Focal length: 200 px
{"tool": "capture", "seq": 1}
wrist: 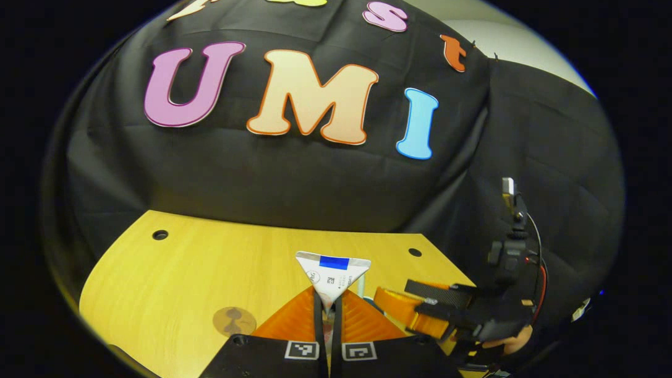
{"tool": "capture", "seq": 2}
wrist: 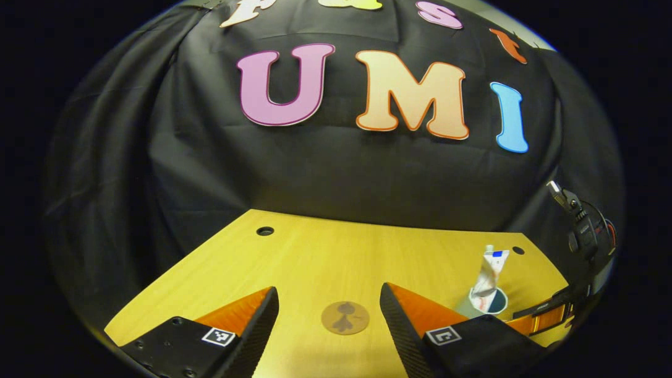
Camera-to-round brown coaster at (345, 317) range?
Roughly 0.282 metres.

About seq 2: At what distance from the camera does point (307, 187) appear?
Roughly 0.630 metres.

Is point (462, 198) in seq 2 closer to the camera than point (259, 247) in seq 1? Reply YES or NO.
NO.

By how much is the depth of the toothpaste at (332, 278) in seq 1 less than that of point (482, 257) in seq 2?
0.314 metres.

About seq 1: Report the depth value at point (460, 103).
Roughly 0.677 metres.

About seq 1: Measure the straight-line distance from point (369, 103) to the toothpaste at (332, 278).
Roughly 0.601 metres.

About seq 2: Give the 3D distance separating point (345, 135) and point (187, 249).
Roughly 0.937 metres.

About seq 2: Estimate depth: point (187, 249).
Roughly 0.737 metres.

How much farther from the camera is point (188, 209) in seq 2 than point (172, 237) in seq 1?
0.246 metres.

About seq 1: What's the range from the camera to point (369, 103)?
Roughly 0.576 metres.

